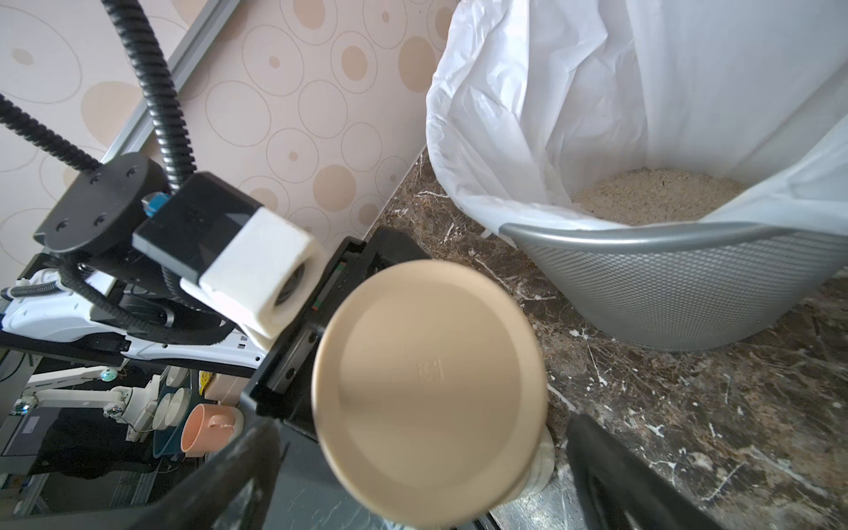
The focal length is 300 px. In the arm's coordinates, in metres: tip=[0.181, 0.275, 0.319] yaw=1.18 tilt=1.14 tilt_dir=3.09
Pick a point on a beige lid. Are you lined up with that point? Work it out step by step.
Beige lid: pixel (431, 394)
Going straight down, the gripper lands at: (424, 432)
Gap right in the image ≈ 0.003 m
Gap up in the image ≈ 0.010 m
Image right, in the arm's axes = (cos(yaw), sin(yaw)) = (cos(1.18), sin(1.18)) = (0.381, 0.925)
Image up, in the arm's axes = (-sin(yaw), cos(yaw)) = (-0.925, 0.381)
Move = gap right * image right + gap up * image up = 0.003 * (0.381, 0.925) + 0.010 * (-0.925, 0.381) = (-0.008, 0.007) m
Target = tip + move = (0.181, 0.275) + (-0.008, 0.007) = (0.173, 0.282) m
Distance to move = sqrt((-0.008)^2 + 0.007^2) = 0.011 m
Lined up (within 0.02 m)? 0.011 < 0.02, so yes
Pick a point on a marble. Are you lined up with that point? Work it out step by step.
Marble: pixel (731, 416)
Going straight down, the gripper lands at: (424, 432)
Gap right in the image ≈ 0.114 m
Gap up in the image ≈ 0.028 m
Image right, in the arm's axes = (cos(yaw), sin(yaw)) = (cos(1.18), sin(1.18)) = (0.381, 0.925)
Image up, in the arm's axes = (-sin(yaw), cos(yaw)) = (-0.925, 0.381)
Move = gap right * image right + gap up * image up = 0.114 * (0.381, 0.925) + 0.028 * (-0.925, 0.381) = (0.018, 0.116) m
Target = tip + move = (0.181, 0.275) + (0.018, 0.116) = (0.199, 0.391) m
Distance to move = sqrt(0.018^2 + 0.116^2) = 0.117 m
Lined up (within 0.02 m)? 0.117 >= 0.02, so no
